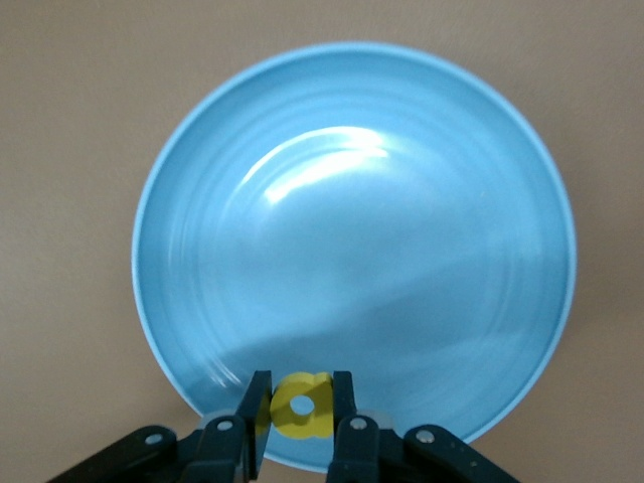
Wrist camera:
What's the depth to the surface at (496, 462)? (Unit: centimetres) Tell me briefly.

Looking through the camera, the surface at (496, 462) is about 21.4 cm away.

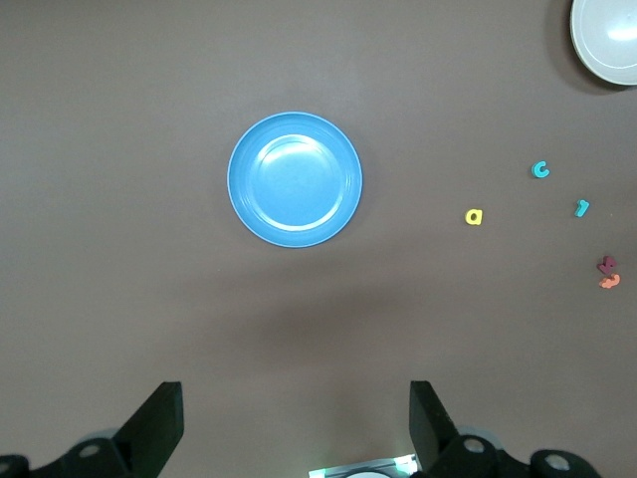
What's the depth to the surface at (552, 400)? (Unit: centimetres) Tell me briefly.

Looking through the camera, the surface at (552, 400) is about 68.1 cm away.

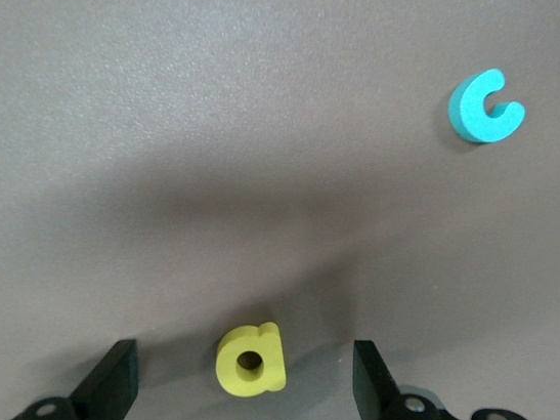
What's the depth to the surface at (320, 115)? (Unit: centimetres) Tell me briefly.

Looking through the camera, the surface at (320, 115) is about 13.8 cm away.

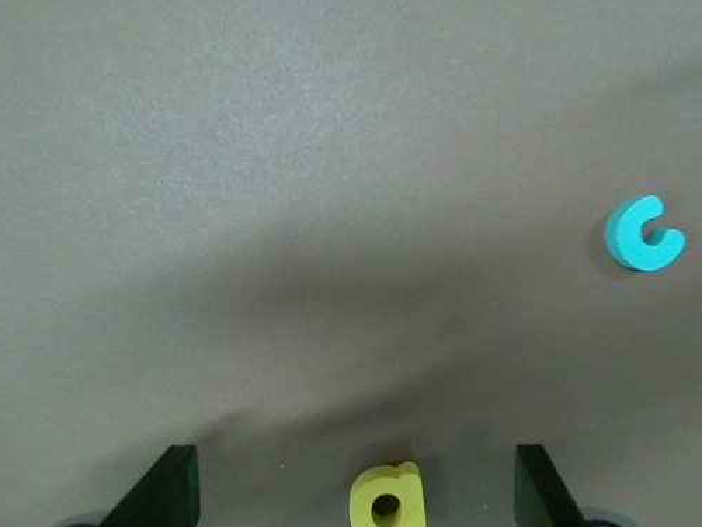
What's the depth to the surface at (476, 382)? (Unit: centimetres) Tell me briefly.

Looking through the camera, the surface at (476, 382) is about 18.2 cm away.

